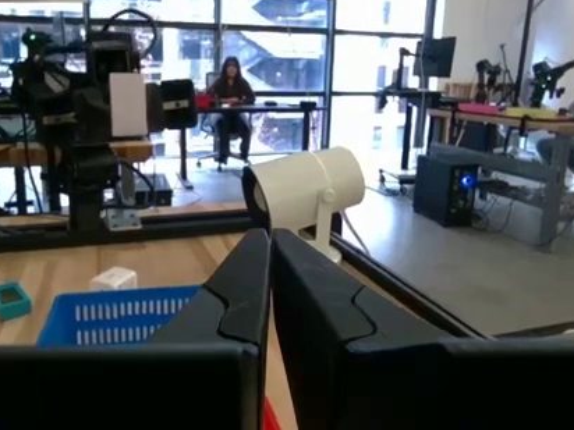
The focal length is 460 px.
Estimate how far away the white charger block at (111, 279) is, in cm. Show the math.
Real size ≈ 5.1 cm
Opposite edges: (92, 279), (135, 279)
Size in pixels = 135 - 92 = 43 px
Depth = focal length * real size / size in pixels = 460 * 5.1 / 43 = 54.6 cm
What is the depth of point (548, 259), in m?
2.73
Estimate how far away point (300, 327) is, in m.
0.08
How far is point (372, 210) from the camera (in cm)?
358.2
